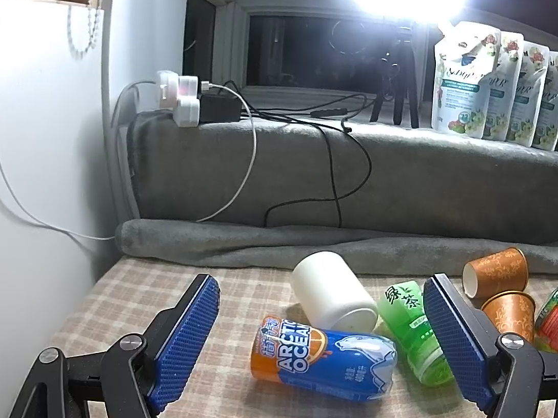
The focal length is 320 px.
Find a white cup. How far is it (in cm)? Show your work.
Pixel: (329, 291)
Endpoints: (307, 317), (358, 279)
Size in pixels = sqrt((358 - 307)^2 + (317 - 279)^2) = 64 px
Real size: about 6.7 cm
Depth = focal length * real size / size in pixels = 320 * 6.7 / 64 = 33.5 cm
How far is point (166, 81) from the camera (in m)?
0.382
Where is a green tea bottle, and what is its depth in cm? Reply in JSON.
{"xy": [400, 305], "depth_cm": 31.4}
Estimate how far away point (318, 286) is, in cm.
32.3
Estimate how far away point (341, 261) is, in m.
0.362
